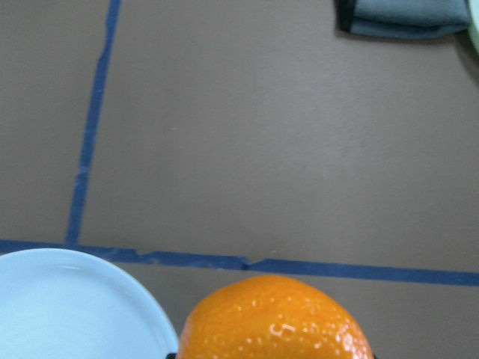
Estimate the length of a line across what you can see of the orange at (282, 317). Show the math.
Physical size ≈ 7.8 cm
Endpoints: (188, 317), (352, 317)
Apparent size = 352 − 188 = 164 px
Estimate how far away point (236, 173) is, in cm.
26.7
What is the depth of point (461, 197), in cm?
26.6
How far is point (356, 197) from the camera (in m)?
0.26
